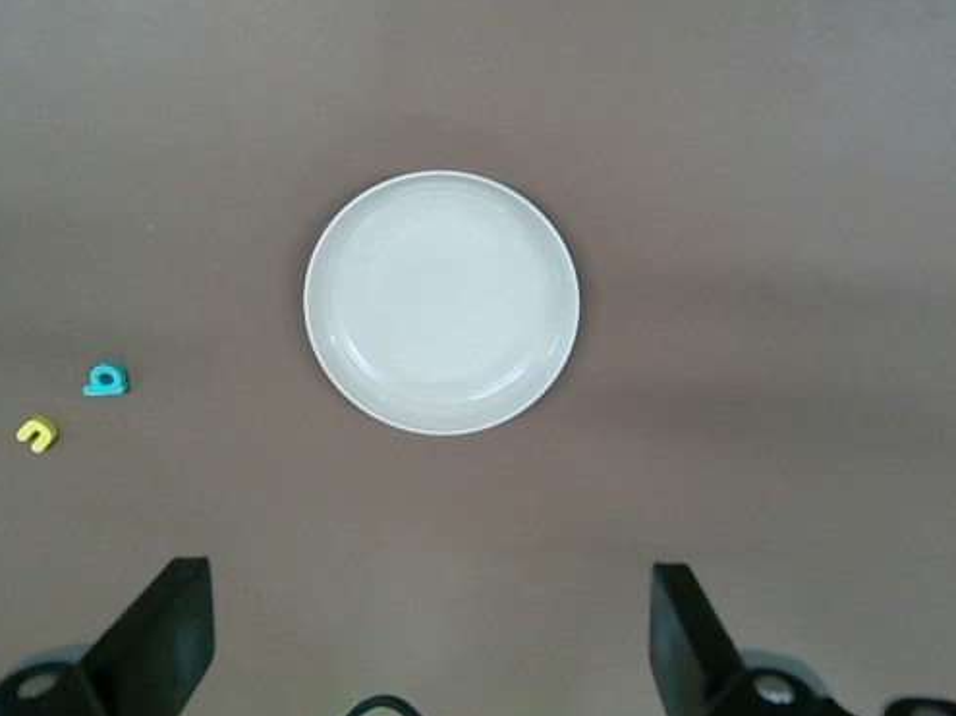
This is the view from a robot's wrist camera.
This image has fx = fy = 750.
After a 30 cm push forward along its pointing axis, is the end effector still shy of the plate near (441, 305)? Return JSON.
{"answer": true}

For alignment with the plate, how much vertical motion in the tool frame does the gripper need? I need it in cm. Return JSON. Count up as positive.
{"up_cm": 1.5}

